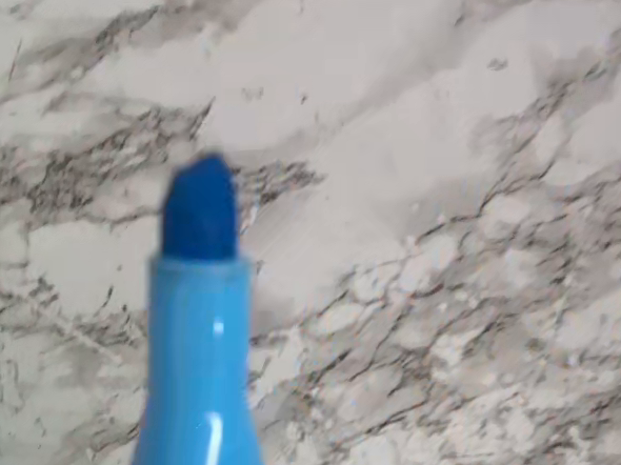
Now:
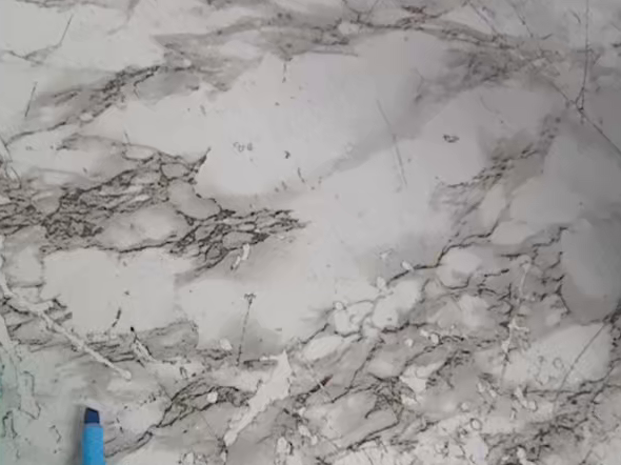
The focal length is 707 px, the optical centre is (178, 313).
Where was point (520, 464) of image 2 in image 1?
[572, 443]
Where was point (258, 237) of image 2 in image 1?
[268, 196]
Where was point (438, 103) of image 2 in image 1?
[484, 24]
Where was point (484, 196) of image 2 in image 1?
[538, 130]
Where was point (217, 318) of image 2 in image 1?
hidden
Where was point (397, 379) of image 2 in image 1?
[427, 350]
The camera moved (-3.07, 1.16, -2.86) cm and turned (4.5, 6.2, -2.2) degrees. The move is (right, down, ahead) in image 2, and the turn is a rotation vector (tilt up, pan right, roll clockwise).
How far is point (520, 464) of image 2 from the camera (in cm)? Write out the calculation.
In image 1: (572, 443)
Lens distortion: small, but non-square pixels can throw off triangulation
Estimated depth ≈ 30.6 cm
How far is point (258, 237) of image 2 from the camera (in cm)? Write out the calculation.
In image 1: (268, 196)
Lens distortion: small, but non-square pixels can throw off triangulation
Estimated depth ≈ 32.6 cm
